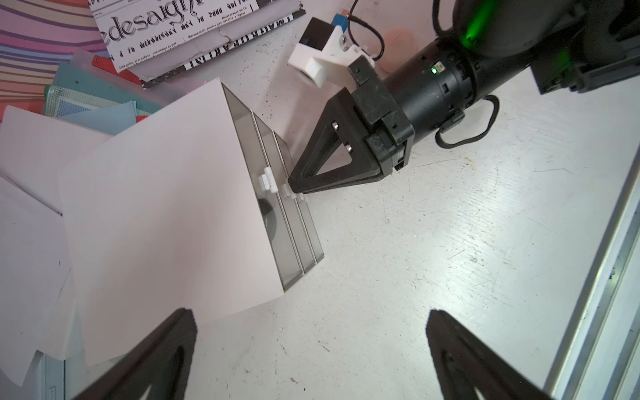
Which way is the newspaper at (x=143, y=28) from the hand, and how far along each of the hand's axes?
9 inches left; 5 inches up; 11 inches forward

